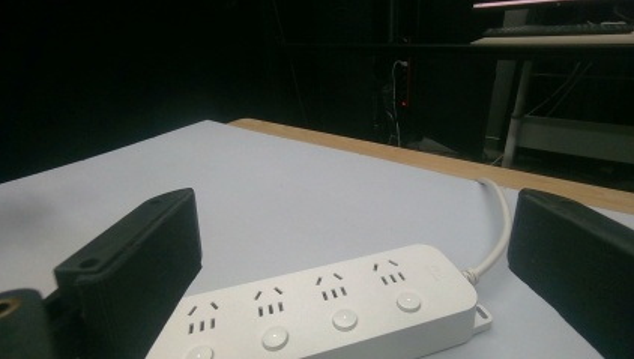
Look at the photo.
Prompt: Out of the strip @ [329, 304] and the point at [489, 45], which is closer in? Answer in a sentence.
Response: Between the strip @ [329, 304] and the point at [489, 45], the one that comes first in depth is the strip @ [329, 304].

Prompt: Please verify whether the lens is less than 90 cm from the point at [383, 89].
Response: No

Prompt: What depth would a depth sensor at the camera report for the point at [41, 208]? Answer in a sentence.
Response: The point at [41, 208] sits 40.8 cm from the camera.

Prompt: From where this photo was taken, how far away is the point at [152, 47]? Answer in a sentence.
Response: The camera sees the point at [152, 47] at a depth of 101.6 cm.

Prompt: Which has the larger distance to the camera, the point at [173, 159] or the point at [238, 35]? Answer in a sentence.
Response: In terms of distance to the camera, between the point at [173, 159] and the point at [238, 35] the larger belongs to the point at [238, 35].

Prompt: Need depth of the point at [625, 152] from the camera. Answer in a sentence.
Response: Along the camera's viewing axis, the point at [625, 152] is 130.8 cm out.

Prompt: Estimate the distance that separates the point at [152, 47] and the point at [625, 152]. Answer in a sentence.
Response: The point at [152, 47] and the point at [625, 152] are 180.8 cm apart.

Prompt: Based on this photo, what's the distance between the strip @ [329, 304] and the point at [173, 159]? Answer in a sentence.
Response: The point at [173, 159] lies at a distance from the strip @ [329, 304] of about 41.9 cm.

